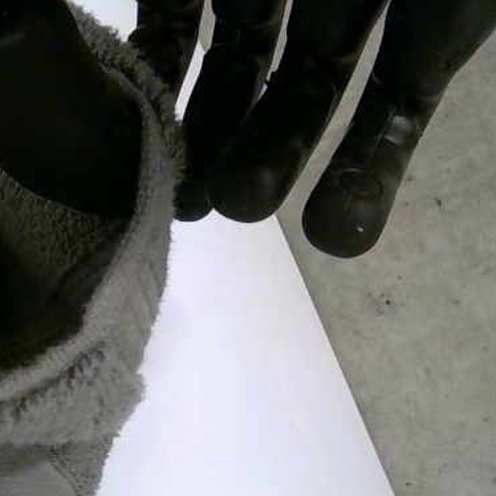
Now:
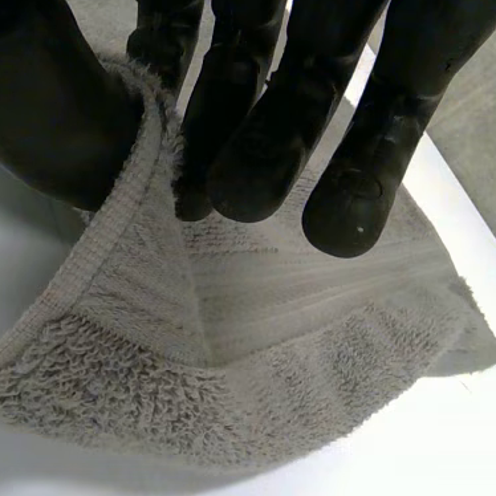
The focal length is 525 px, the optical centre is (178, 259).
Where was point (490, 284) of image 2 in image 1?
[287, 332]
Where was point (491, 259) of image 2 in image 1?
[294, 305]
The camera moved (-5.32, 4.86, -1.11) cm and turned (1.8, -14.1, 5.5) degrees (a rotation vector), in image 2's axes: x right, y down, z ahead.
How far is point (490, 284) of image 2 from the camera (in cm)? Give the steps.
Match in image 1: (287, 332)
Lens distortion: small
Without the rotation = (287, 332) rotated by (-1.8, 14.1, -5.5) degrees = (441, 338)
Parallax in y = 338 − 284 = 54 px
Pixels from centre = 338 − 259 = 79 px
Depth = (focal length × move down − pixels from centre × move ahead) / parallax = (525 × 4.86 − 79 × (-1.11)) / 54 = (2551.5 − (-87.69)) / 54 = 2639.19 / 54 = 48.9 cm
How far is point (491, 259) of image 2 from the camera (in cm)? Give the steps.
Match in image 1: (294, 305)
Lens distortion: small
Without the rotation = (294, 305) rotated by (-1.8, 14.1, -5.5) degrees = (446, 308)
Parallax in y = 308 − 259 = 49 px
Pixels from centre = 308 − 259 = 49 px
Depth = (focal length × move down − pixels from centre × move ahead) / parallax = (525 × 4.86 − 49 × (-1.11)) / 49 = (2551.5 − (-54.39)) / 49 = 2605.89 / 49 = 53.2 cm
